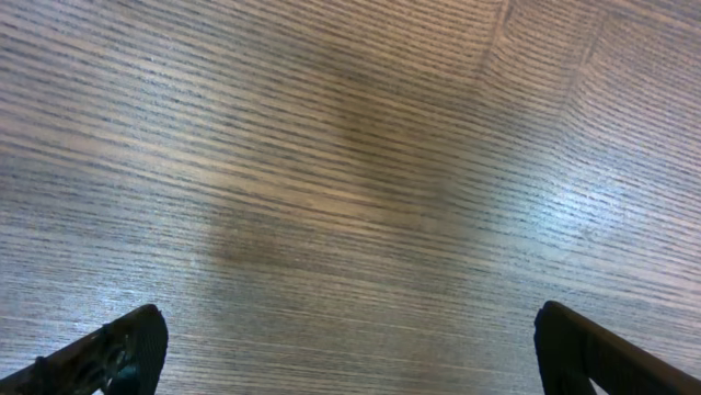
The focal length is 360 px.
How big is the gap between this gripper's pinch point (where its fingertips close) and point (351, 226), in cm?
4.1

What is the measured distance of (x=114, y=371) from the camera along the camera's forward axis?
2.84 inches

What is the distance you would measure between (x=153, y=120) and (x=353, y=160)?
0.065 metres

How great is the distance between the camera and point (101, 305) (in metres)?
0.121

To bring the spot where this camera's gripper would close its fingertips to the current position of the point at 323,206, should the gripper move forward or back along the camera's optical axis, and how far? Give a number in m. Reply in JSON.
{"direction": "forward", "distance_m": 0.031}

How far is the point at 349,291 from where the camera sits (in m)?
0.135

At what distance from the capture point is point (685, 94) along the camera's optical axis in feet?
0.461

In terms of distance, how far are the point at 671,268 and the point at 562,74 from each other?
0.108m

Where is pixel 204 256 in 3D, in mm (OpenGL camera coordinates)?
(-51, -20, -123)

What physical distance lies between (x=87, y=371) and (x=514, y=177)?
0.138m

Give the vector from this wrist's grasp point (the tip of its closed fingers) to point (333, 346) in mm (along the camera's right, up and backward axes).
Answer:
(-6, -24, -44)

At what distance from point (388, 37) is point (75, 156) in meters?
0.106

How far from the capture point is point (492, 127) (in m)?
0.130

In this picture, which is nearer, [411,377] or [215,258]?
[215,258]

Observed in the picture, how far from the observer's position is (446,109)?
0.125 m

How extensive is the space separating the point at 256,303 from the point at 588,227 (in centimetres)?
13.7

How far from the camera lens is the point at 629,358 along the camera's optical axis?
6.3 centimetres

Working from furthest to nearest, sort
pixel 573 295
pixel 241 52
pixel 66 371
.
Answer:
pixel 573 295
pixel 241 52
pixel 66 371

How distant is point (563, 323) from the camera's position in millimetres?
78

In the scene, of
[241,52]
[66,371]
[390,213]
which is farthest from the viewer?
[390,213]

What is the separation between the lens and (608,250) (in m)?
0.152

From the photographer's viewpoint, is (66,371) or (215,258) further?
(215,258)

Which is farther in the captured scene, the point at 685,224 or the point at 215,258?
the point at 685,224

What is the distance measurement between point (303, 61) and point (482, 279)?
107 millimetres

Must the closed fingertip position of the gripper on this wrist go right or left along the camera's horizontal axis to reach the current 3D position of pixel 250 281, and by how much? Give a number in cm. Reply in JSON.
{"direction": "left", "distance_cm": 3.5}

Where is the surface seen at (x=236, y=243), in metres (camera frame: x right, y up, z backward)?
(-0.040, -0.016, -0.124)

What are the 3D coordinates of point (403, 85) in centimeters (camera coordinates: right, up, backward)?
(1.8, 3.8, -12.1)
